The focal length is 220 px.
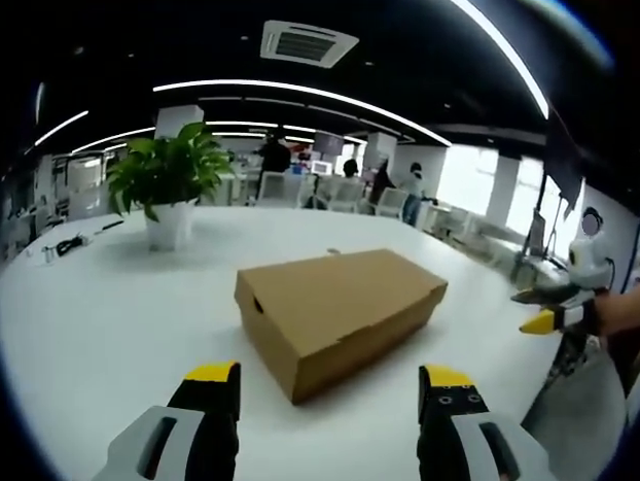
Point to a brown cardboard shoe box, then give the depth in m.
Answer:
(343, 312), 0.215 m

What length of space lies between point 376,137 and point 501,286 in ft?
19.337

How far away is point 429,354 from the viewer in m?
0.276

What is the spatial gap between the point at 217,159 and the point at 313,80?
3728 mm

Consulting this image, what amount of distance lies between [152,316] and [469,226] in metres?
5.122

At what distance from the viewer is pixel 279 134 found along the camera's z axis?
2558 millimetres

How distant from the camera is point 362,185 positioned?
272.6 cm

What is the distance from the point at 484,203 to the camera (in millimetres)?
3715

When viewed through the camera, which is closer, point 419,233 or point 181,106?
point 419,233

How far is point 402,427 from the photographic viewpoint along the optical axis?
0.522 ft

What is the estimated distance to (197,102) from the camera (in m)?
3.842

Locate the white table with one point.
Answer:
(93, 314)

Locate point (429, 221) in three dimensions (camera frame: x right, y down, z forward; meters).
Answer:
(2.365, -0.448, 4.315)

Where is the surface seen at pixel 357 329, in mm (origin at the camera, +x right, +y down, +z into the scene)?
(35, 83, 192)

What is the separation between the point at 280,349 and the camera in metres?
0.181

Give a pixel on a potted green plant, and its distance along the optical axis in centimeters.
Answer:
(165,185), 40.9 centimeters

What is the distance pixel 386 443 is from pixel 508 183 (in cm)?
505.4

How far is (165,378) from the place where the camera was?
17.0 centimetres

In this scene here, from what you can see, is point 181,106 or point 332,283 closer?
point 332,283

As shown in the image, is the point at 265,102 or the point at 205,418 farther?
the point at 265,102
